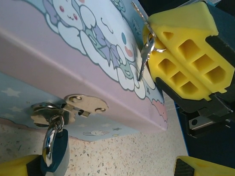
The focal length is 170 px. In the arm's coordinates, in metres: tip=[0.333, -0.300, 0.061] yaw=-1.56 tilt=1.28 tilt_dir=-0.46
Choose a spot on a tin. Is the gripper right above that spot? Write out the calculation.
Tin: pixel (96, 43)
Going straight down, the gripper lands at: (48, 171)
Offset right in the picture: about -0.046 m (as if seen from straight overhead; perspective puts the point's pixel right of the landing spot)
Offset up in the picture: about 0.038 m
Picture right, in the arm's axes = (cos(yaw), sin(yaw)) = (cos(-1.56), sin(-1.56)) = (0.011, -1.000)
Picture up, in the arm's axes = (-sin(yaw), cos(yaw)) = (1.000, 0.011)
Move = offset right * picture right + offset up * picture up = -0.046 * (0.011, -1.000) + 0.038 * (1.000, 0.011) = (0.037, 0.046) m
Goal = tip + move = (0.333, -0.300) + (0.037, 0.046) = (0.370, -0.254) m
Distance to move = sqrt(0.037^2 + 0.046^2) = 0.059 m
Lined up (within 0.02 m)? 0.059 >= 0.02, so no
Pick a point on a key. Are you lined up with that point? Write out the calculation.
Key: pixel (145, 53)
Going straight down, the gripper lands at: (48, 171)
Offset right in the picture: about -0.006 m (as if seen from straight overhead; perspective puts the point's pixel right of the landing spot)
Offset up in the picture: about 0.062 m
Picture right, in the arm's axes = (cos(yaw), sin(yaw)) = (cos(-1.56), sin(-1.56)) = (0.011, -1.000)
Picture up, in the arm's axes = (-sin(yaw), cos(yaw)) = (1.000, 0.011)
Move = offset right * picture right + offset up * picture up = -0.006 * (0.011, -1.000) + 0.062 * (1.000, 0.011) = (0.062, 0.007) m
Goal = tip + move = (0.333, -0.300) + (0.062, 0.007) = (0.395, -0.293) m
Distance to move = sqrt(0.062^2 + 0.007^2) = 0.062 m
Lined up (within 0.02 m)? 0.062 >= 0.02, so no
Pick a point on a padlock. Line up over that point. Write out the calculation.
Padlock: pixel (57, 156)
Going straight down, the gripper lands at: (48, 171)
Offset right in the picture: about -0.025 m (as if seen from straight overhead; perspective puts the point's pixel right of the landing spot)
Offset up in the picture: about 0.000 m
Picture right, in the arm's axes = (cos(yaw), sin(yaw)) = (cos(-1.56), sin(-1.56)) = (0.011, -1.000)
Picture up, in the arm's axes = (-sin(yaw), cos(yaw)) = (1.000, 0.011)
Move = offset right * picture right + offset up * picture up = -0.025 * (0.011, -1.000) + 0.000 * (1.000, 0.011) = (0.000, 0.025) m
Goal = tip + move = (0.333, -0.300) + (0.000, 0.025) = (0.333, -0.275) m
Distance to move = sqrt(0.000^2 + 0.025^2) = 0.025 m
Lined up to begin with (within 0.02 m)? 0.025 >= 0.02, so no
